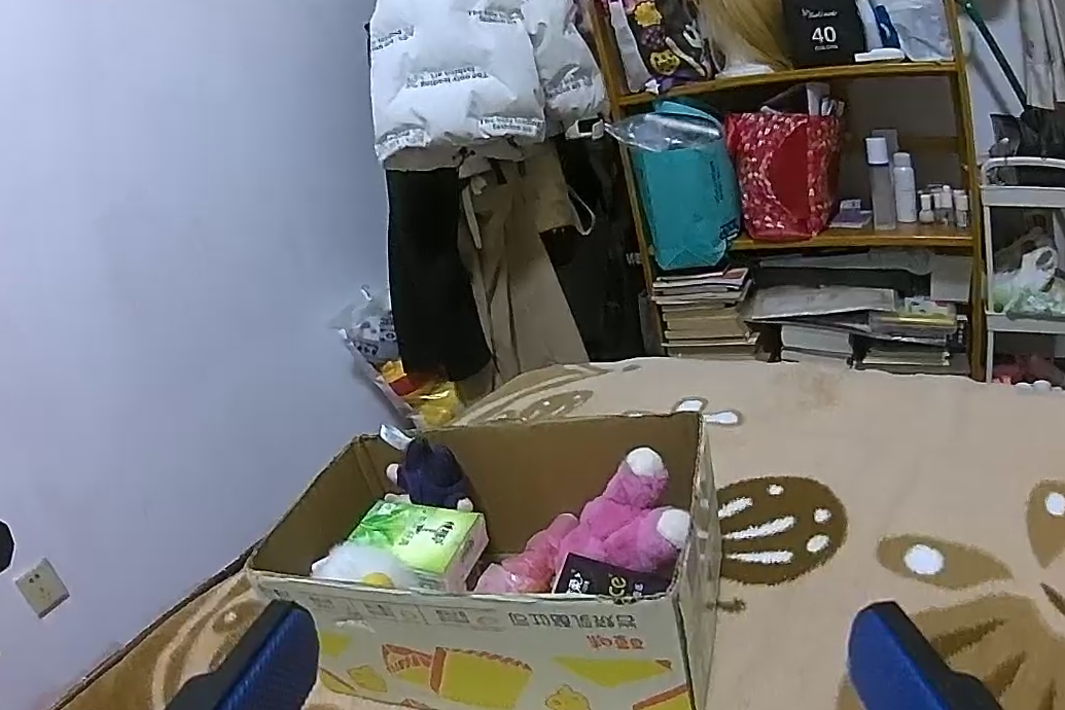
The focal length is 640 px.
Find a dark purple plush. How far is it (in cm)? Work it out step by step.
Location: (433, 477)
Edge pixels: (400, 458), (471, 498)
Apparent size = sqrt((471 - 400)^2 + (498 - 458)^2) = 81 px
Real size ≈ 5.2 cm
Depth = focal length * real size / apparent size = 640 * 5.2 / 81 = 41.1 cm
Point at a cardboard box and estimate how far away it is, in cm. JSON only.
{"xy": [526, 652], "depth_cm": 27.8}
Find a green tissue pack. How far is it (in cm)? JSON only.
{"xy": [423, 539], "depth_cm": 34.6}
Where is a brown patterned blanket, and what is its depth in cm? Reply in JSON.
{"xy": [1024, 659], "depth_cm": 26.4}
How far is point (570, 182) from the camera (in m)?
1.302
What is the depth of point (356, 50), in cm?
125.5
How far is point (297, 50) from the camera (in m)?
1.139
